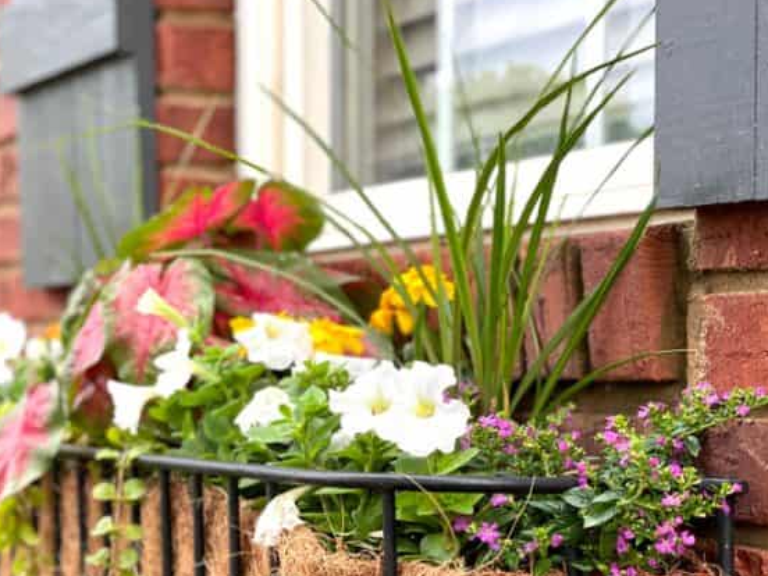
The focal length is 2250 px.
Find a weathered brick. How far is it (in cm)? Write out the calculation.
Location: (637, 306)
Opposite edges: (626, 233), (643, 380)
Size in the image = √((643 - 626)² + (380 - 233)²) = 148 px
Real size ≈ 9.2 cm
Depth = focal length × real size / size in the image = 2250 × 9.2 / 148 = 139.9 cm
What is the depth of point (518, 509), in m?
1.266
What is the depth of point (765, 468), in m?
1.294
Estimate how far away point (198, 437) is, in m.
1.471
